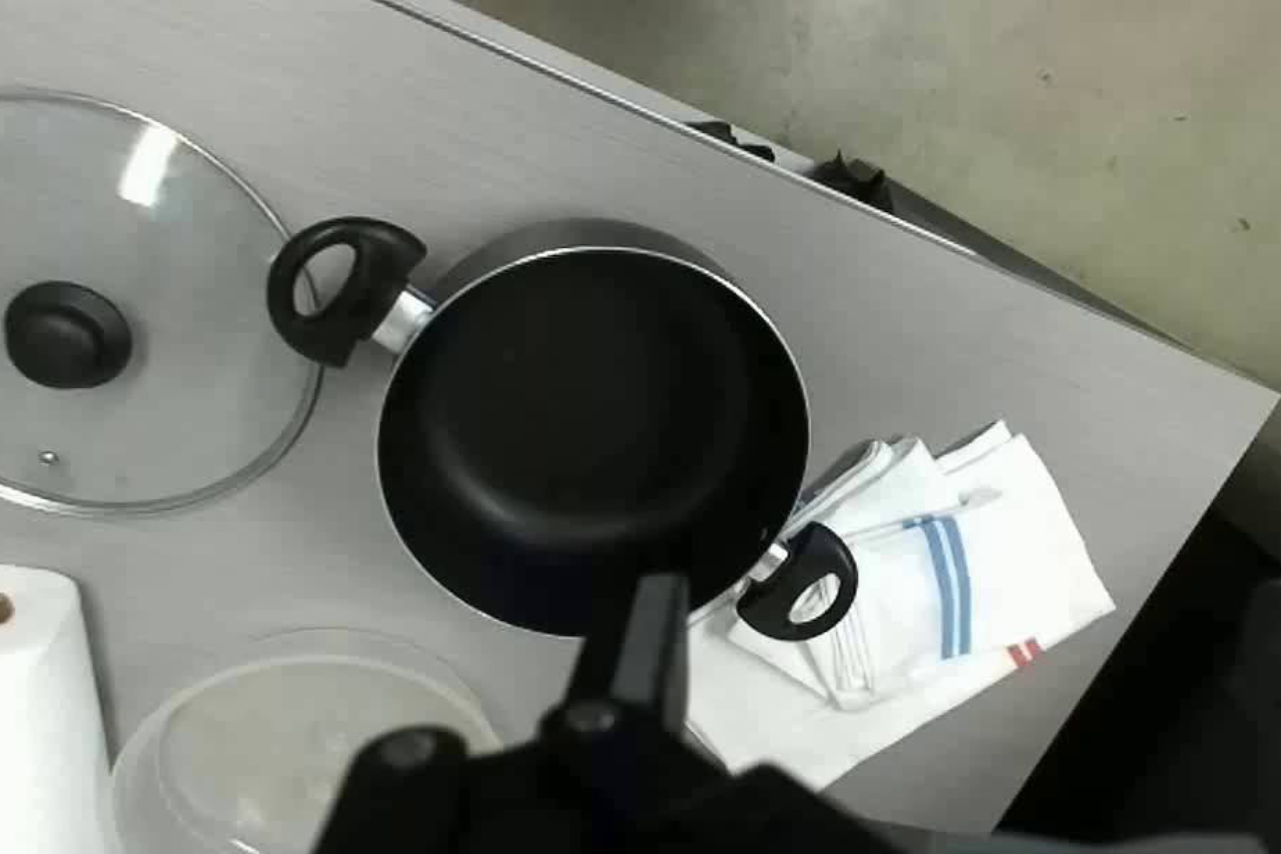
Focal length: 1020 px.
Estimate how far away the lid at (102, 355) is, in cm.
60.2
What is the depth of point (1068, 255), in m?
1.46
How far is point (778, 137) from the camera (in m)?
1.31
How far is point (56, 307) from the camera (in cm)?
53.3
